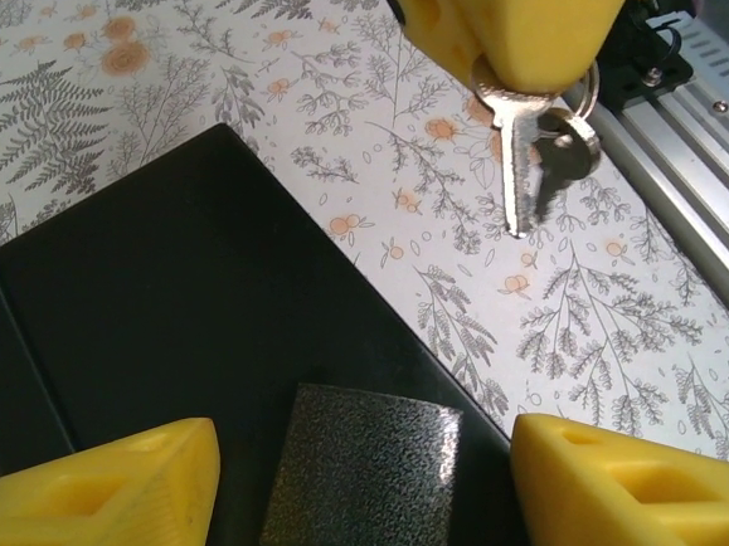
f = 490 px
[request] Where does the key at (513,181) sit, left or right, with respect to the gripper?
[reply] right
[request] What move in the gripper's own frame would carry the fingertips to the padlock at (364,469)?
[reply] 1 millimetre to the left / 1 millimetre down / 7 millimetres back
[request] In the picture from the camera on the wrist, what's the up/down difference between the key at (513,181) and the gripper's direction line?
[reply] 47 millimetres up
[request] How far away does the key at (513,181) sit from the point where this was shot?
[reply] 83 millimetres
